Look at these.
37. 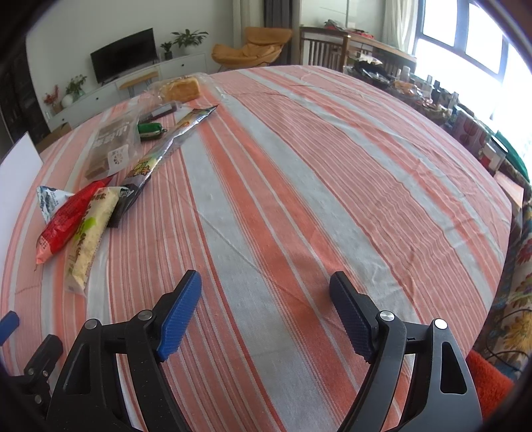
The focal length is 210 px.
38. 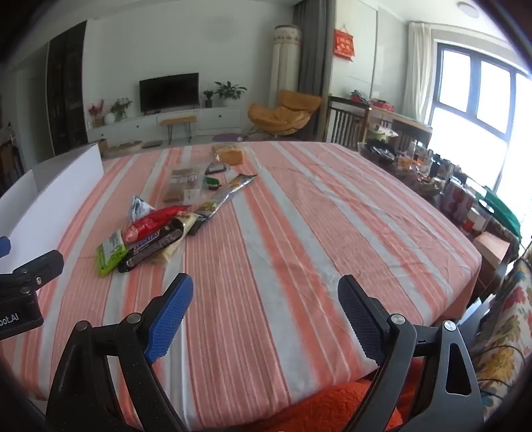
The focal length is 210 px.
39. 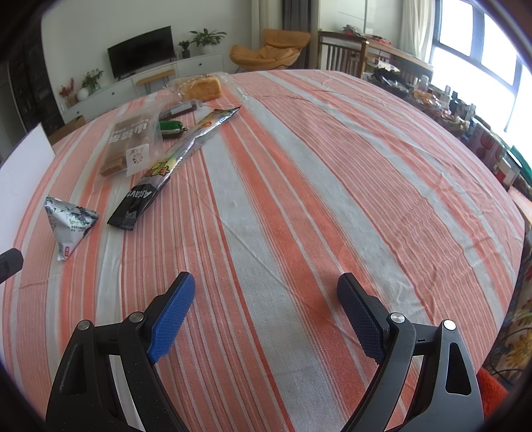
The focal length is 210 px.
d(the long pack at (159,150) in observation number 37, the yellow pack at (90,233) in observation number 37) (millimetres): 111
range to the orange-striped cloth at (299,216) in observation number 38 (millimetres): 346
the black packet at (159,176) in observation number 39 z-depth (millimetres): 159
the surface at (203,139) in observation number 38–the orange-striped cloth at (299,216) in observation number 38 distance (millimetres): 2555
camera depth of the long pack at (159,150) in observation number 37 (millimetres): 187
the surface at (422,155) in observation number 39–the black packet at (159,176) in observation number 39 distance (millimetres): 322
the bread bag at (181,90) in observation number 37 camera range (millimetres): 286
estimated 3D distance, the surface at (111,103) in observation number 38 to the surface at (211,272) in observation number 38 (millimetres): 3312
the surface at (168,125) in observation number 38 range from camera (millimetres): 2372
